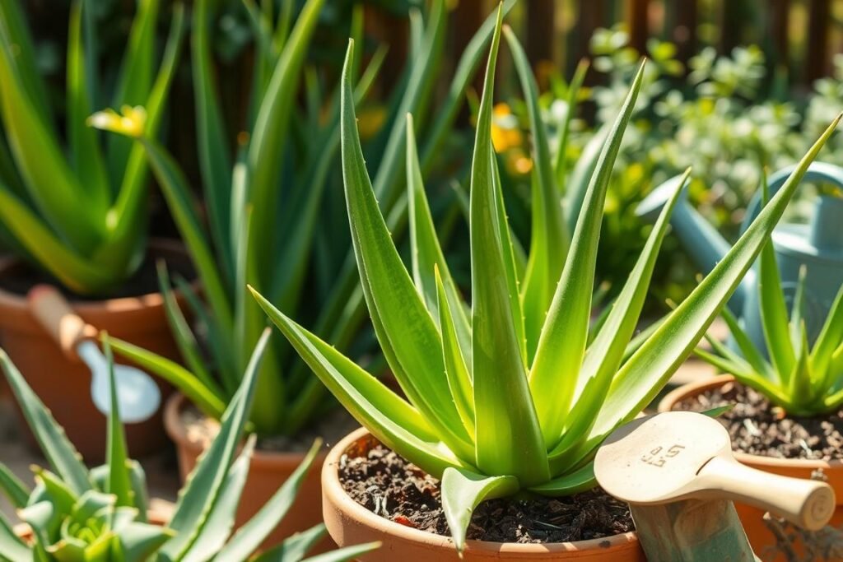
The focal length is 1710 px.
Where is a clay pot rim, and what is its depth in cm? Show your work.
Pixel: (433, 538)
Opposite edges: (322, 485), (635, 541)
Apparent span = √((635 − 322)² + (541 − 485)²) = 318 px
Real span ≈ 28.8 cm
Distance = focal length × real span / apparent span = 1710 × 28.8 / 318 = 154.9 cm
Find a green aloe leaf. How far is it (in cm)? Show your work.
Pixel: (496, 324)
Opposite edges: (500, 11), (510, 472)
Apparent span = √((510 − 500)² + (472 − 11)²) = 461 px
Real span ≈ 40.8 cm
Distance = focal length × real span / apparent span = 1710 × 40.8 / 461 = 151.3 cm
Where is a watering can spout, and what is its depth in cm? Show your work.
Pixel: (693, 234)
Opposite edges: (656, 188), (745, 296)
Apparent span = √((745 − 656)² + (296 − 188)²) = 140 px
Real span ≈ 16.2 cm
Distance = focal length × real span / apparent span = 1710 × 16.2 / 140 = 197.9 cm
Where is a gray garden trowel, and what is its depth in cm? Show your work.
Pixel: (90, 352)
Opposite edges: (30, 290), (150, 416)
Apparent span = √((150 − 30)² + (416 − 290)²) = 174 px
Real span ≈ 22.4 cm
Distance = focal length × real span / apparent span = 1710 × 22.4 / 174 = 220.1 cm
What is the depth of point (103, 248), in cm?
259.3
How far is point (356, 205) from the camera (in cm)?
155.4
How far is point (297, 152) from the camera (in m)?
2.520
